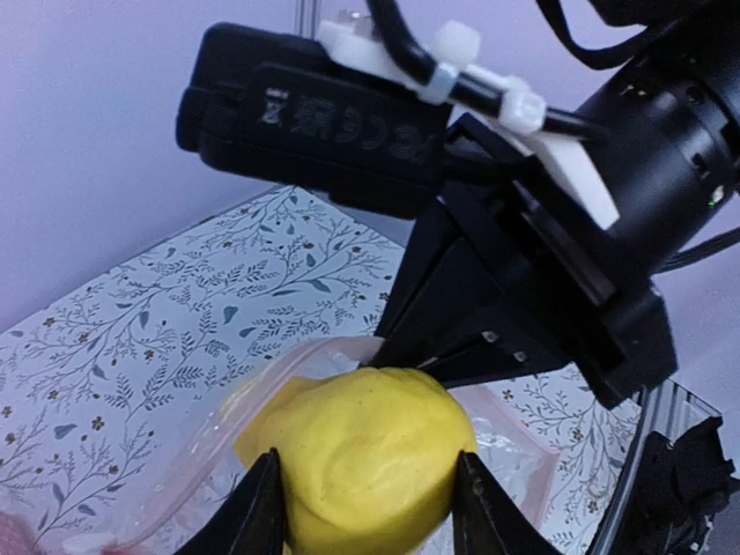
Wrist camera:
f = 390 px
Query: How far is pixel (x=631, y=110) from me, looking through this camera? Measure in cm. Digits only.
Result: 8.6
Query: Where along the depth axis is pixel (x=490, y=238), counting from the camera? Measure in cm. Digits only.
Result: 9.8
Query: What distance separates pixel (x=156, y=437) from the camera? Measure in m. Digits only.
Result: 0.348
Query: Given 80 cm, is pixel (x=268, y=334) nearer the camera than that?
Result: yes
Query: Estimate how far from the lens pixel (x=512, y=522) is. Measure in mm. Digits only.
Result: 60
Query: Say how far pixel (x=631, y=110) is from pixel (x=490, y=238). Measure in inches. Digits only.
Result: 2.2
